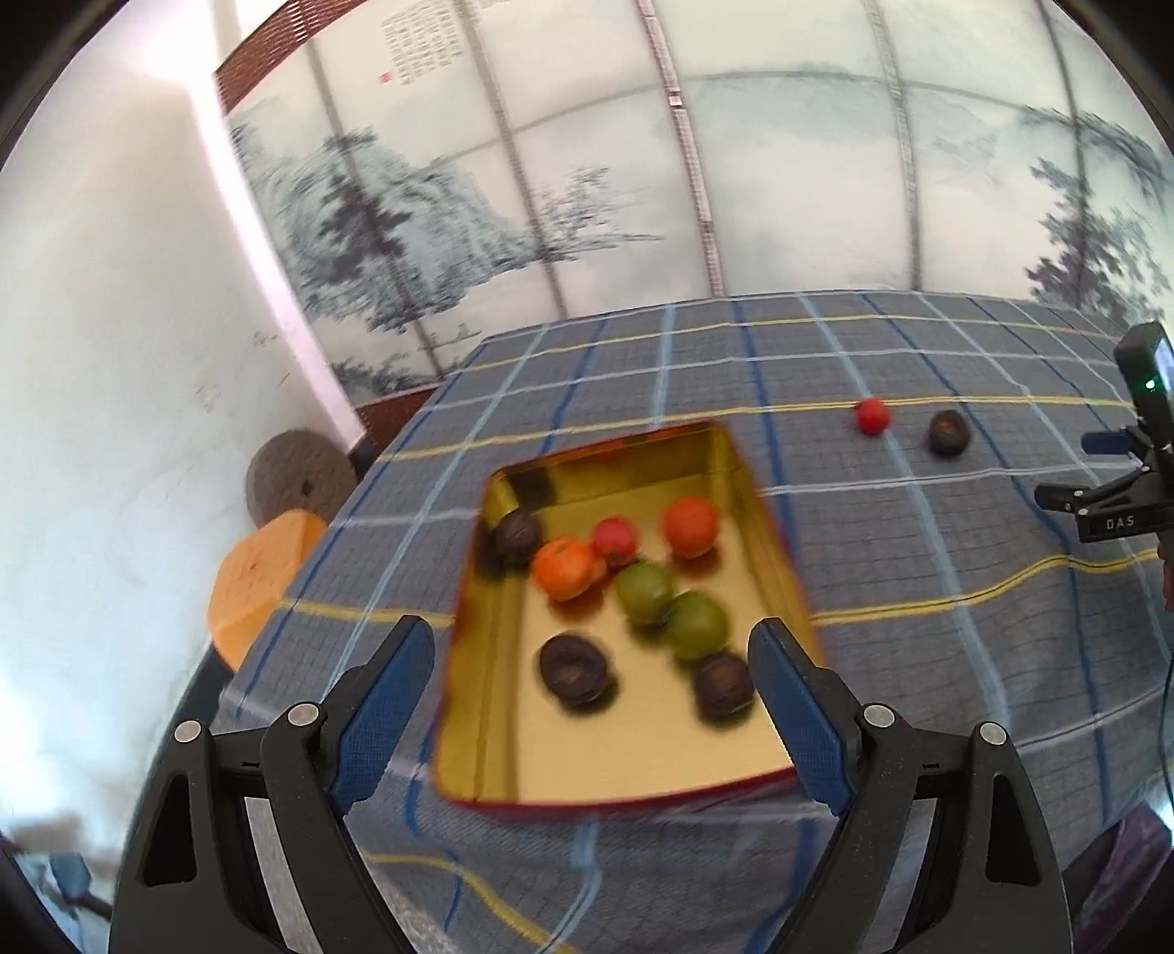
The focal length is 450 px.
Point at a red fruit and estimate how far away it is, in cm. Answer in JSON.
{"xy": [613, 538], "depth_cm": 28.2}
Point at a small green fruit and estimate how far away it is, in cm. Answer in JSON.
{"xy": [698, 621], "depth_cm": 21.5}
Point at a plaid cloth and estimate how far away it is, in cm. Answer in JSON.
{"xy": [960, 604], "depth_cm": 19.5}
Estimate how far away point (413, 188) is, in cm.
102.0
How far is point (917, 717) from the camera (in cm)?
16.2
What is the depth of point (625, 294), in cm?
108.4
